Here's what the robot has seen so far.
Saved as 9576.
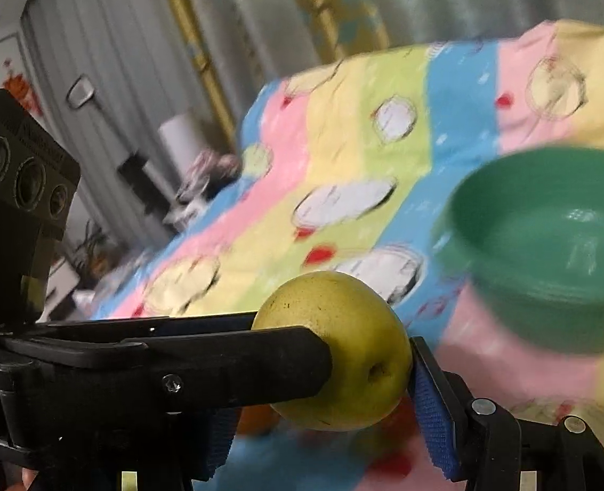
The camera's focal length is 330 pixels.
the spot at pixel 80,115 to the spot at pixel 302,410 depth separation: 159 cm
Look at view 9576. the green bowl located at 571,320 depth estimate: 13 cm
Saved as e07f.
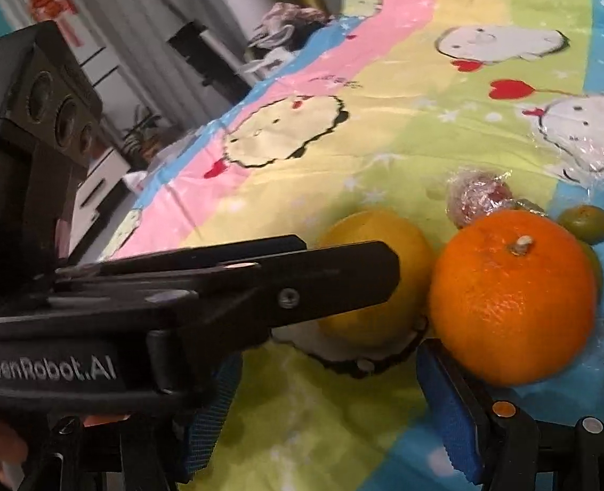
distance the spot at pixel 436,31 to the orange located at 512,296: 44 cm
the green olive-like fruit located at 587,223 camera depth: 11 cm
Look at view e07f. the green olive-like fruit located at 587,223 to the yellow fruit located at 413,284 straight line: 9 cm
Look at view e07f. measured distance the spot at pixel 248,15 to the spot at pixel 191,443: 121 cm
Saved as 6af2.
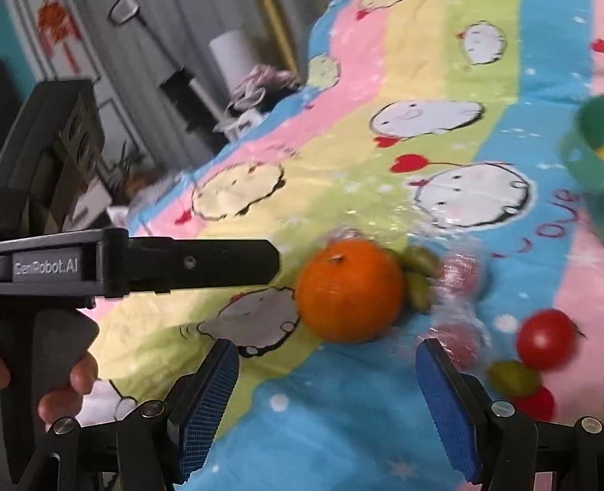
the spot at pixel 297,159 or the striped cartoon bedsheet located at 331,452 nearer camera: the striped cartoon bedsheet located at 331,452
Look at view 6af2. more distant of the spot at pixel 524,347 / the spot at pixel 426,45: the spot at pixel 426,45
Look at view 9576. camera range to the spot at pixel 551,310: 13 cm
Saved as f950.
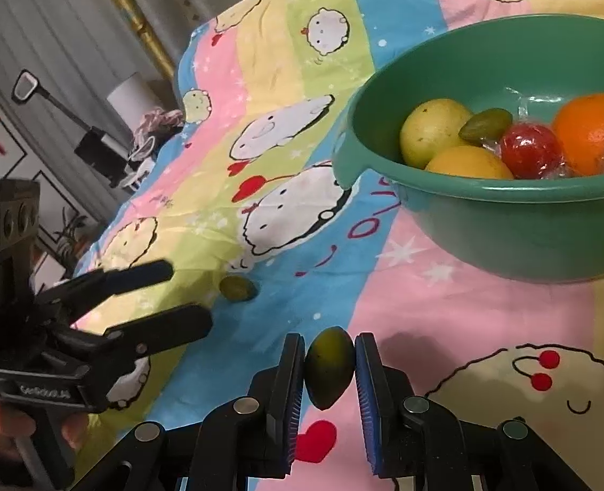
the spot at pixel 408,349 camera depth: 14 cm
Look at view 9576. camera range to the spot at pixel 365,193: 49 cm
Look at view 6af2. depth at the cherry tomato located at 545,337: 12 cm
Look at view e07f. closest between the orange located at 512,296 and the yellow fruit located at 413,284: the orange
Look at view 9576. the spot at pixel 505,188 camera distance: 27 cm
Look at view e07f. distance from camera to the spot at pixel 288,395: 14 cm
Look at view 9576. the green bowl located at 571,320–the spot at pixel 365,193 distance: 39 cm
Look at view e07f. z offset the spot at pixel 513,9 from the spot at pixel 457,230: 15 cm
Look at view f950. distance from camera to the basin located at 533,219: 9 cm
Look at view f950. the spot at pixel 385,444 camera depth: 6 cm
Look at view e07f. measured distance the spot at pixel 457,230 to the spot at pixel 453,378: 9 cm
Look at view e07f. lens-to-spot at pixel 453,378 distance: 8 cm
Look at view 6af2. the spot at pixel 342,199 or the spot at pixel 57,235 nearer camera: the spot at pixel 57,235
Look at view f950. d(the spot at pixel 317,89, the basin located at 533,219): 47 cm
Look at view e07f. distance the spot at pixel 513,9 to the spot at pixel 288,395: 53 cm
